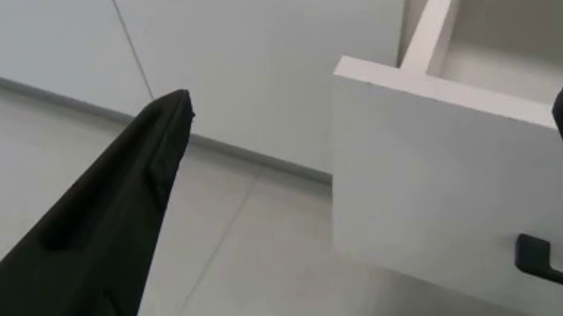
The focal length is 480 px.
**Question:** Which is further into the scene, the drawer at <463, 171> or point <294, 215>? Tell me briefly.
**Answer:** For the drawer at <463, 171> versus point <294, 215>, the deeper object is point <294, 215>.

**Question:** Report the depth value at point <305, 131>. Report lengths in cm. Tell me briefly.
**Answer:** Measured from the camera, point <305, 131> is 66.8 cm away.

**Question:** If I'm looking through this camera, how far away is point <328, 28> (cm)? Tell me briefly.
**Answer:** Point <328, 28> sits 52.4 cm from the camera.

